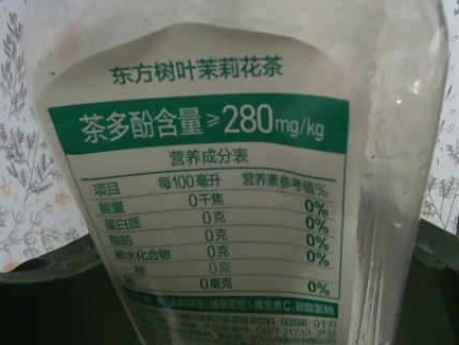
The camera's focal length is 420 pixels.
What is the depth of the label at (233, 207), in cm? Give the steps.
Physical span ≈ 4.3 cm
Edge pixels: (82, 207), (356, 207)
Span in pixels = 356 − 82 = 274 px
Depth = focal length × physical span ÷ span in pixels = 420 × 4.3 ÷ 274 = 6.6 cm
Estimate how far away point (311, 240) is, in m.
0.067
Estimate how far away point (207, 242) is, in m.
0.067
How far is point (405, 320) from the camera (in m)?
0.080
